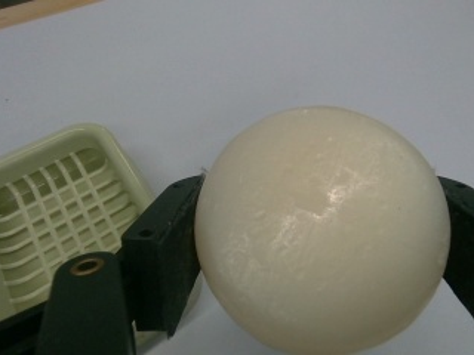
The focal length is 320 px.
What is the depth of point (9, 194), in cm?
17.8
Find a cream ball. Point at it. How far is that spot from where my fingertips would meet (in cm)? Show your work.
Where the fingertips would meet: pixel (307, 199), depth ≈ 11.4 cm
Cream ball: pixel (322, 221), depth ≈ 6.9 cm
Ahead = object depth - fingertip depth = 6.9 - 11.4 = -4.5 cm
Right of the fingertips ≈ -0.1 cm
Down from the fingertips ≈ 0.2 cm
Straight-line distance = sqrt(ahead^2 + right^2 + down^2) = sqrt((-4.5)^2 + (-0.1)^2 + 0.2^2) = 4.5 cm
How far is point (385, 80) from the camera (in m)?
0.261
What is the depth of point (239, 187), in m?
0.076
